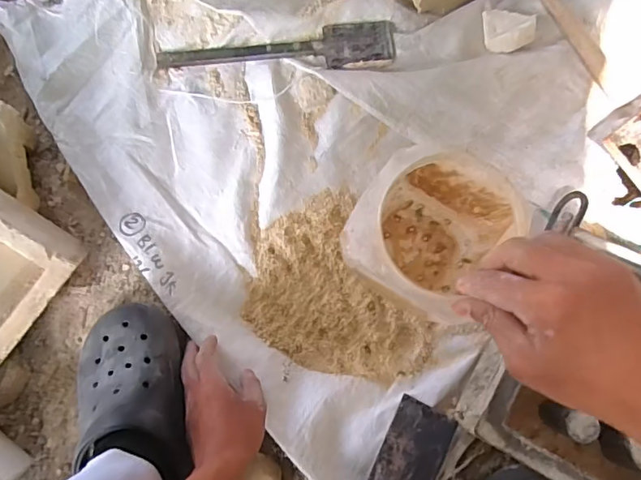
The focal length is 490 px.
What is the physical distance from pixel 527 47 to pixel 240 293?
1.680 ft

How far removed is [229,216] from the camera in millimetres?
624

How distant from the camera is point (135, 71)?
656 millimetres

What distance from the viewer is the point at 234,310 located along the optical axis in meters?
0.60

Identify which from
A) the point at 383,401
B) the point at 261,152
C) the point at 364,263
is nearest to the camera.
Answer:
the point at 364,263

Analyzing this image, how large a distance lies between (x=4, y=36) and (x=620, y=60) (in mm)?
843

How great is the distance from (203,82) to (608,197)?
54.2 cm

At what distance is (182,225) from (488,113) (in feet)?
1.39

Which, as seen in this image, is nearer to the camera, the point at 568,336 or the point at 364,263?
the point at 568,336

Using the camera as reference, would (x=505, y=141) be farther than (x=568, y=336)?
Yes

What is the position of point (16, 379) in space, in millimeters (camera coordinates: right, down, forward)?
(-361, 166, 580)

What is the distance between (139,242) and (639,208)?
60.2cm

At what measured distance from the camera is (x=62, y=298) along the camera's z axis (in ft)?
1.95

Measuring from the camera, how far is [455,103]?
63.9cm

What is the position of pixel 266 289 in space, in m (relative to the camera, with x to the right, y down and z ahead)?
(-0.067, 0.061, 0.606)

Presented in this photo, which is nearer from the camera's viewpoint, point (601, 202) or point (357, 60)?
point (601, 202)

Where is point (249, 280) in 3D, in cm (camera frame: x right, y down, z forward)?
(-8.9, 5.1, 61.1)

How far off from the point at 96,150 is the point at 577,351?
1.934 ft

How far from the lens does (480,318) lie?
12.14 inches

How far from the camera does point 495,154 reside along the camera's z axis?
2.080 feet

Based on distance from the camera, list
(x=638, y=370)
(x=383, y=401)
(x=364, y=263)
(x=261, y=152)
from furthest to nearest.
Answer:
1. (x=261, y=152)
2. (x=383, y=401)
3. (x=364, y=263)
4. (x=638, y=370)

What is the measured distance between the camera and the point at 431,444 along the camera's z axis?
55.9 cm

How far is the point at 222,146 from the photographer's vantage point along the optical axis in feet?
2.14
